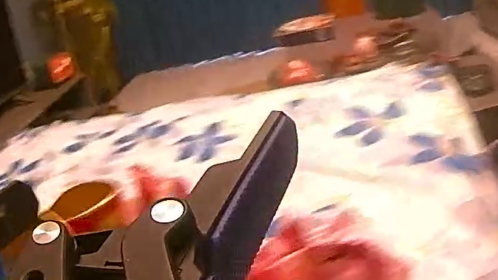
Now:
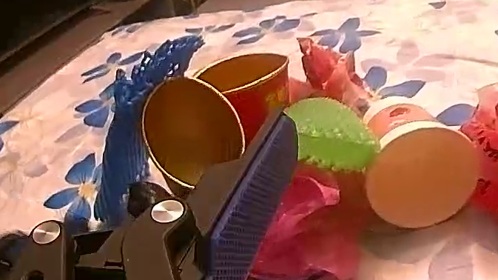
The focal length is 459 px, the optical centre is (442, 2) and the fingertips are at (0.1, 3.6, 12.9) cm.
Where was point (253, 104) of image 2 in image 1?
[90, 230]
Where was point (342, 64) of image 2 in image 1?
[168, 185]
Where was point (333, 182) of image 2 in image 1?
out of view
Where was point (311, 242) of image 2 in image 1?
out of view
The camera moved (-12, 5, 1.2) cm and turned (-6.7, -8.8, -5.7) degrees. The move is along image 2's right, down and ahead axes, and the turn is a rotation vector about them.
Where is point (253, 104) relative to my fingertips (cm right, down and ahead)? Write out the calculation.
Same point in image 1: (90, 230)
Lens distortion: too large to triangulate
Depth by eye ≈ 29.7 cm
Right of the camera ≈ -13.3 cm
Down from the camera ≈ 7.2 cm
Offset = (right, down, depth) - fingertips = (-13.3, 7.2, 29.7) - (0.1, 3.6, 12.9) = (-13.4, 3.6, 16.8) cm
Is that point where the fingertips would close? no
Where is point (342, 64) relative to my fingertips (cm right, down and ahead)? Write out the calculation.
Same point in image 1: (168, 185)
Lens distortion: too large to triangulate
Depth by eye ≈ 35.4 cm
Right of the camera ≈ -7.9 cm
Down from the camera ≈ 4.9 cm
Offset = (right, down, depth) - fingertips = (-7.9, 4.9, 35.4) - (0.1, 3.6, 12.9) = (-8.0, 1.3, 22.5) cm
Is that point where the fingertips would close? no
